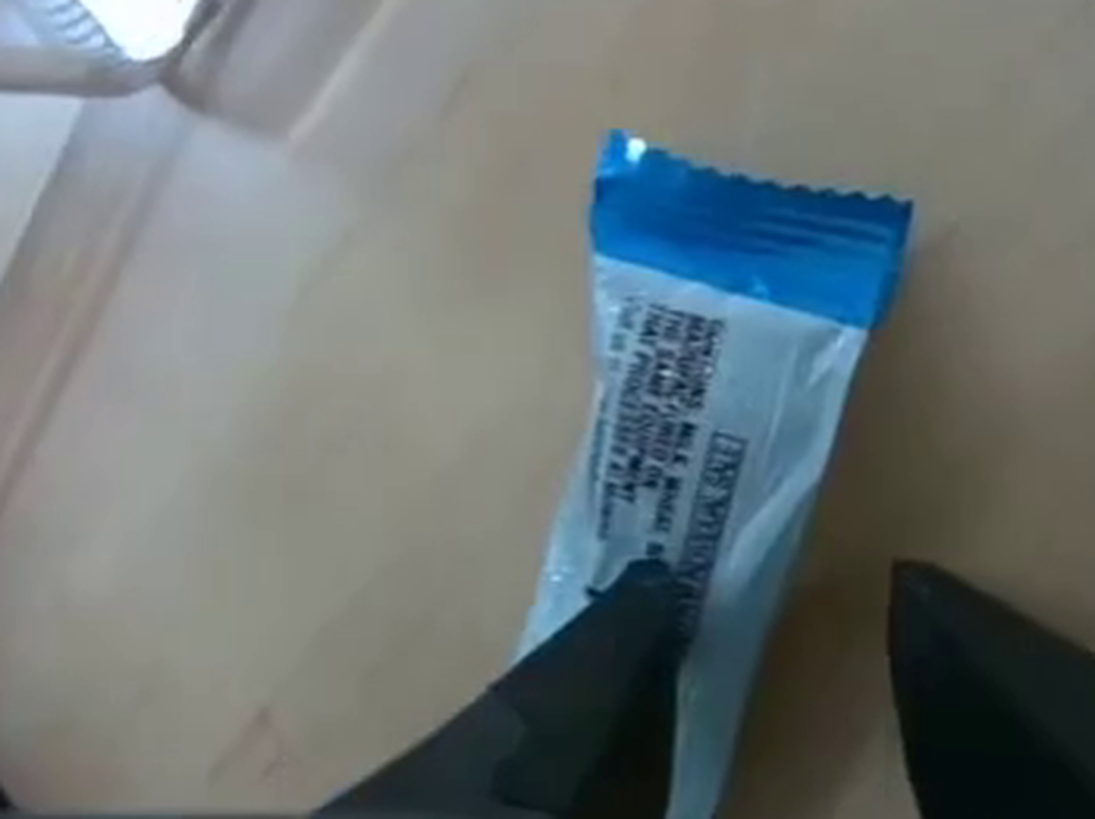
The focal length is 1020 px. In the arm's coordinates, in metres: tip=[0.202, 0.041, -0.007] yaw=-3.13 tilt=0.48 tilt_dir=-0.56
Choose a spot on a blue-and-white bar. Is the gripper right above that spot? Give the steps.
Blue-and-white bar: pixel (716, 450)
Spot straight below the gripper: (787, 603)
Gap right in the image: about -0.003 m
Gap up in the image: about 0.018 m
Image right, in the arm's axes = (cos(yaw), sin(yaw)) = (cos(-3.13), sin(-3.13)) = (-1.000, -0.012)
Image up, in the arm's axes = (-sin(yaw), cos(yaw)) = (0.012, -1.000)
Move = gap right * image right + gap up * image up = -0.003 * (-1.000, -0.012) + 0.018 * (0.012, -1.000) = (0.003, -0.018) m
New position = tip + move = (0.202, 0.041) + (0.003, -0.018) = (0.205, 0.023) m
Length of the move = sqrt(0.003^2 + (-0.018)^2) = 0.018 m
Lined up (within 0.02 m)? 0.018 < 0.02, so yes
